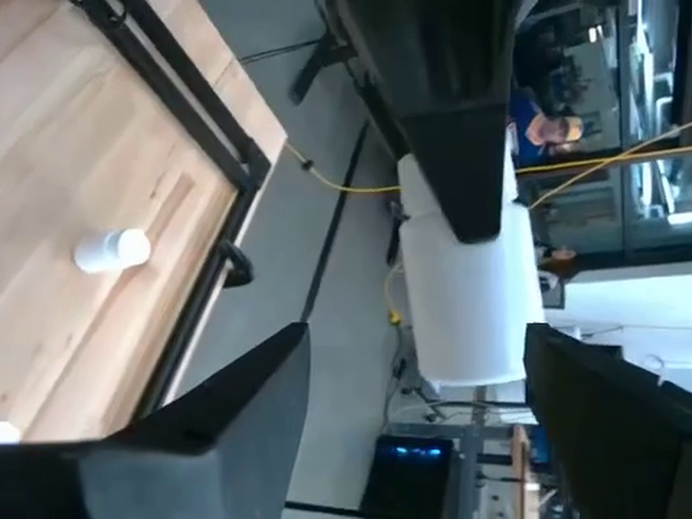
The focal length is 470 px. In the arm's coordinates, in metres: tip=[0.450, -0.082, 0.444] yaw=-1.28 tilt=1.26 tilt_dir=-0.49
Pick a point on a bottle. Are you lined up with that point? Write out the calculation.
Bottle: pixel (472, 290)
Spot straight below the gripper: left of the picture
Gap right in the picture: about 0.026 m
Gap up in the picture: about 0.019 m
Picture right, in the arm's axes = (cos(yaw), sin(yaw)) = (cos(-1.28), sin(-1.28)) = (0.287, -0.958)
Picture up, in the arm's axes = (-sin(yaw), cos(yaw)) = (0.958, 0.287)
Move = gap right * picture right + gap up * picture up = 0.026 * (0.287, -0.958) + 0.019 * (0.958, 0.287) = (0.026, -0.019) m
Goal = tip + move = (0.450, -0.082) + (0.026, -0.019) = (0.476, -0.101) m
Length of the move = sqrt(0.026^2 + (-0.019)^2) = 0.032 m
Lined up (within 0.02 m)? 0.032 >= 0.02, so no
